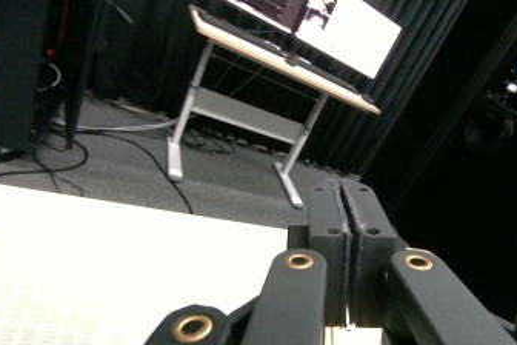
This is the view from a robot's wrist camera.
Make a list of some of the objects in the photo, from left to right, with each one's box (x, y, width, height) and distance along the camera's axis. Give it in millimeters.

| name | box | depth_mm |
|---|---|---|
| black curtain | [91, 0, 375, 172] | 1983 |
| white standing desk | [168, 6, 212, 202] | 1983 |
| black keyboard | [194, 8, 166, 86] | 1766 |
| computer monitor | [295, 0, 107, 79] | 1974 |

